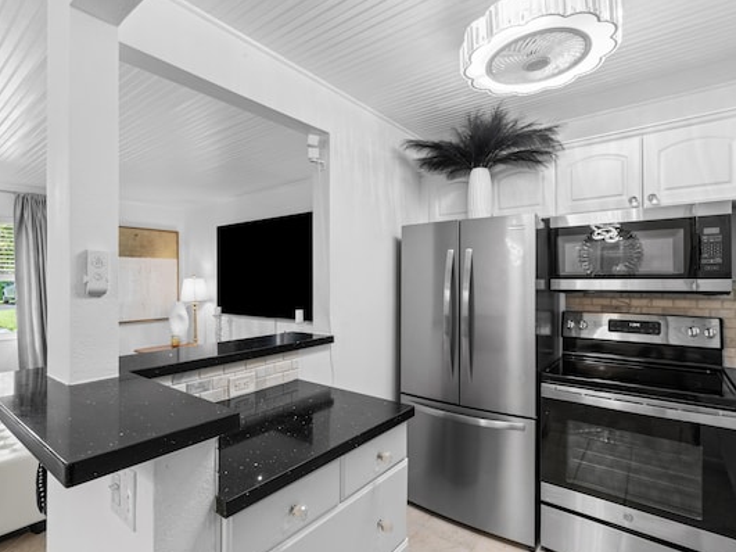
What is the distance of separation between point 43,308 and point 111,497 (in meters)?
4.71

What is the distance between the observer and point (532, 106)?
2.47 meters

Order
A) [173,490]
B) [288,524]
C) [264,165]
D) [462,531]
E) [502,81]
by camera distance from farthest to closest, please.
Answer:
1. [264,165]
2. [462,531]
3. [502,81]
4. [288,524]
5. [173,490]

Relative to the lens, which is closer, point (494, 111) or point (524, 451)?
point (524, 451)

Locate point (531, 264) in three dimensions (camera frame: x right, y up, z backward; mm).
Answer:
(859, 60, -2087)

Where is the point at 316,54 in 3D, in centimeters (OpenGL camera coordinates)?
(-24, 103, -189)

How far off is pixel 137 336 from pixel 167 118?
350 cm

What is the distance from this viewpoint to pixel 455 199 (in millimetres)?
2829

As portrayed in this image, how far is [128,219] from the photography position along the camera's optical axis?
5149 millimetres

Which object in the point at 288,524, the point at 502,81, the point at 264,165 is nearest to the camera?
the point at 288,524

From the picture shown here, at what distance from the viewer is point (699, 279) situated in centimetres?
189

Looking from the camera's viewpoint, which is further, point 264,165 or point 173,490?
point 264,165

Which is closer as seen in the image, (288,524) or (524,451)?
(288,524)

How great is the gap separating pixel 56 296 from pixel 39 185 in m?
4.51

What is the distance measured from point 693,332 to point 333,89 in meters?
2.35

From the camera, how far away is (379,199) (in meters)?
2.53

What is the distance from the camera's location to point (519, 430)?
210cm

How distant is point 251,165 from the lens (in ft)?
12.0

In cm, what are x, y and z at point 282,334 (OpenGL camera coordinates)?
(-46, -32, -214)

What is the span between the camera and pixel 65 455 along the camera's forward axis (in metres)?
0.69

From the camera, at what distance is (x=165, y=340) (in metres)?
5.46

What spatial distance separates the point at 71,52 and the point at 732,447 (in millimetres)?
2703

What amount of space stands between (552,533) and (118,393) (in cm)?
215
